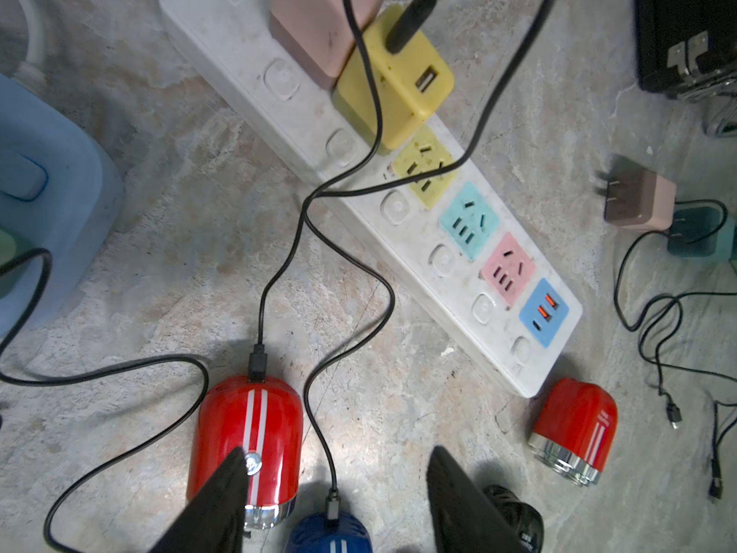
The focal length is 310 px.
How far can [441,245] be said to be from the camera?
0.629 feet

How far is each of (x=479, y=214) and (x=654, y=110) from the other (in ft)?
0.822

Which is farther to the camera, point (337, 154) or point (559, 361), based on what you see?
point (559, 361)

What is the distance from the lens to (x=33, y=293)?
11.1 cm

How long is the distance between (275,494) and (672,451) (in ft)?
1.313

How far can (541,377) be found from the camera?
0.223 metres

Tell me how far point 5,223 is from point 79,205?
26mm

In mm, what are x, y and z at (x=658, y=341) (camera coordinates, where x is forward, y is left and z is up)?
(326, -276, -59)

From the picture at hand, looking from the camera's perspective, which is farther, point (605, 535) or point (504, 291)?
point (605, 535)

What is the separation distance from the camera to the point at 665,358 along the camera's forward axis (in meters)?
0.330

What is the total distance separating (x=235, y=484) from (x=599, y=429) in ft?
0.885

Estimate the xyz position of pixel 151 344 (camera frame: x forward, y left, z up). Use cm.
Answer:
(15.4, 11.6, -3.4)

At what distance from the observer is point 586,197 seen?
286 mm

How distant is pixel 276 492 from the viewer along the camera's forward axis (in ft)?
0.491

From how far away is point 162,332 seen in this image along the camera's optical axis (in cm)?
15.5

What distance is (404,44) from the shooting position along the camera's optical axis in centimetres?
11.9

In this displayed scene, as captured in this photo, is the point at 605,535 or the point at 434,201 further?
the point at 605,535
